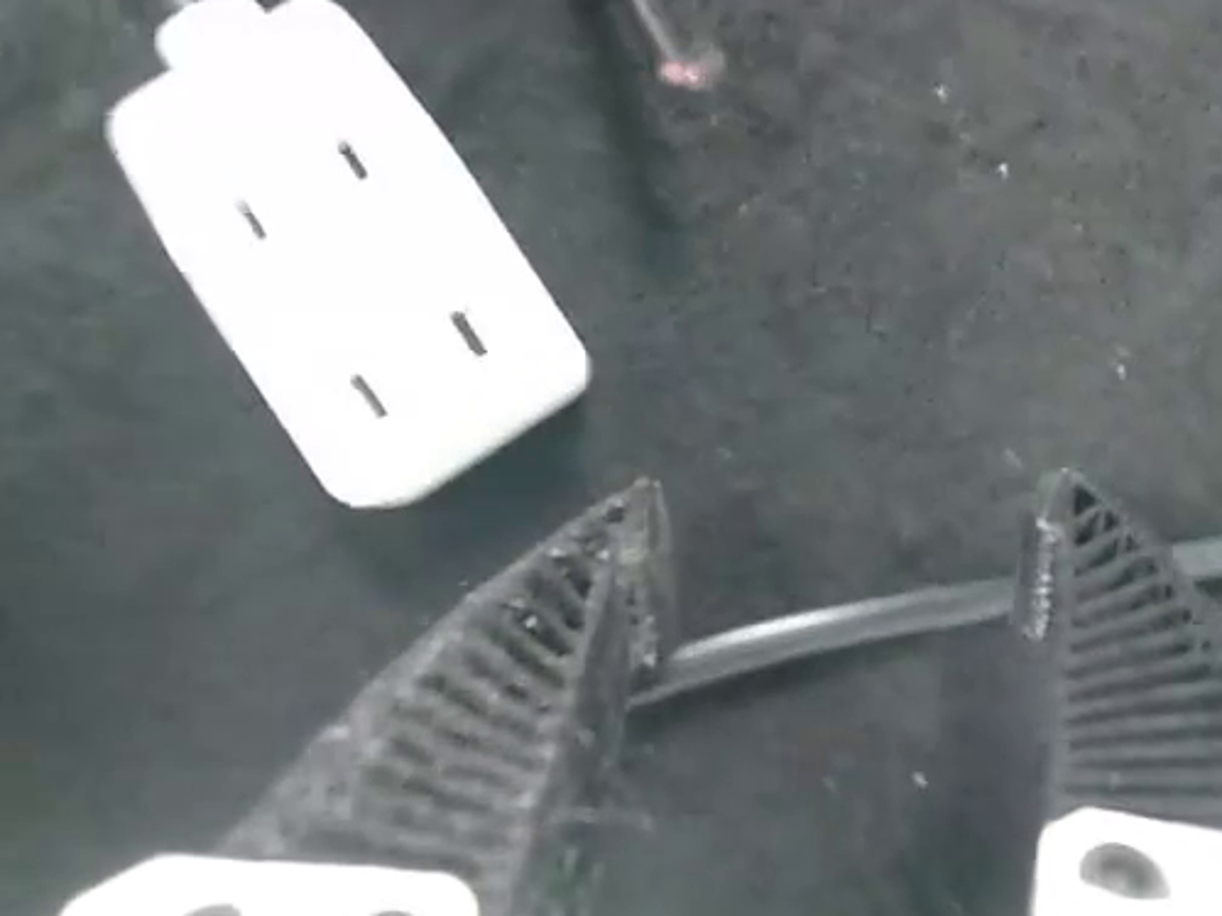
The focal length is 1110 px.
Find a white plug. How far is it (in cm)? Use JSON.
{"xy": [344, 248], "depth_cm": 11.8}
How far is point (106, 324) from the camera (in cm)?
13.1
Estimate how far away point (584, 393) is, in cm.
13.7
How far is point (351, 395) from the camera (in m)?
0.117
